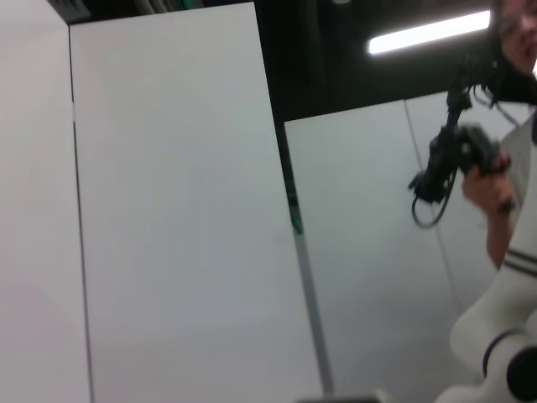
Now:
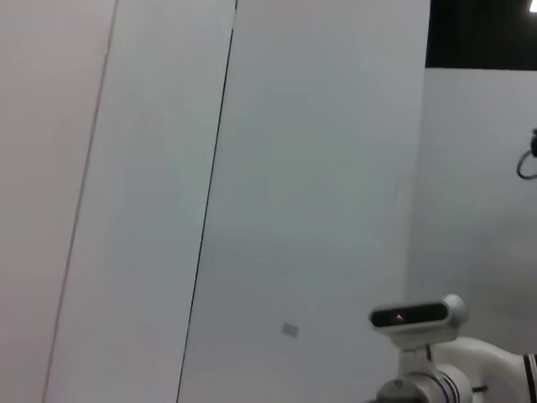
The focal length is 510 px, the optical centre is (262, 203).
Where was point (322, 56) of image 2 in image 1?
[174, 131]
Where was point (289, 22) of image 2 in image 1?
[133, 104]
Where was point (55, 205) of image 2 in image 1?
out of view
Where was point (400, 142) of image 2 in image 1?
[270, 197]
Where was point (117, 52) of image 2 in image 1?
out of view
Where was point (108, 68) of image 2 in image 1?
out of view
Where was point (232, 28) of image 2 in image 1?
[74, 122]
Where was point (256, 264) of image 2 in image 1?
[153, 362]
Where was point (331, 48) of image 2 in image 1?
[181, 121]
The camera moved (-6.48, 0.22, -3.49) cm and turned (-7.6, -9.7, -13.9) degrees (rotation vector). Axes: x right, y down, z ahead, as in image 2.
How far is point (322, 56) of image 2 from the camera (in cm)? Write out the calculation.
Same point in image 1: (174, 131)
Lens distortion: small
With the camera's turn undone = (174, 131) rotated by (7.6, 9.7, 13.9) degrees = (288, 53)
Shift in x = 288 − 322 = -34 px
Pixels from centre = 288 − 262 = 26 px
Depth = (focal length × move right − pixels from centre × move ahead) ÷ shift = (510 × (-6.48) − 26 × (-3.49)) ÷ (-34) = (-3304.8 − (-90.74)) ÷ (-34) = -3214.06 ÷ (-34) = 94.5 cm
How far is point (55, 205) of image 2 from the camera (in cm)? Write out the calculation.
Same point in image 1: out of view, so can't triangulate
Depth by eye ≈ 56.9 cm
